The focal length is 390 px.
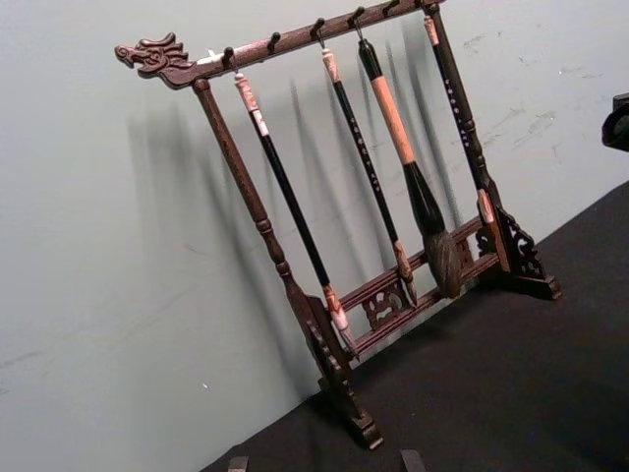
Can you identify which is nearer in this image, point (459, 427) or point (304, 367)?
point (459, 427)

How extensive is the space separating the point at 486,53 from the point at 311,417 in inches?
20.87

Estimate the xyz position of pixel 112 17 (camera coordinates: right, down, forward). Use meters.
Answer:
(-0.216, -0.226, 0.407)

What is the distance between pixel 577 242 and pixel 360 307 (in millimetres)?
317

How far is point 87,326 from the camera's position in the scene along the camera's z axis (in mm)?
414

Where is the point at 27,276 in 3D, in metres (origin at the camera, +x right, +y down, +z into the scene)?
(-0.297, 0.048, 0.394)

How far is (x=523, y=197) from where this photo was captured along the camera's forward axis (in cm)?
58.1

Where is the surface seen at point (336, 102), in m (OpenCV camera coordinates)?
(0.025, -0.158, 0.481)

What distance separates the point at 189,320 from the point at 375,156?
30.6cm

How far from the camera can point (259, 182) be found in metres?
0.451

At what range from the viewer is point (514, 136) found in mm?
568

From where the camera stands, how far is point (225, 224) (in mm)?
452

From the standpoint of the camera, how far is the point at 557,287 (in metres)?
0.451

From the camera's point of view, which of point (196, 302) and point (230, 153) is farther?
point (196, 302)

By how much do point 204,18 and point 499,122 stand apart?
1.376 feet

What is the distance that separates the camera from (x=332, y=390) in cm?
37.6

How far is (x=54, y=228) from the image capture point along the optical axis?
0.399 meters

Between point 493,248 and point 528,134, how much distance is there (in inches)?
8.31

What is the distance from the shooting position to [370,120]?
499 mm

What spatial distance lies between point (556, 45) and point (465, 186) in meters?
0.264

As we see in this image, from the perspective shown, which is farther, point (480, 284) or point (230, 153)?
point (480, 284)
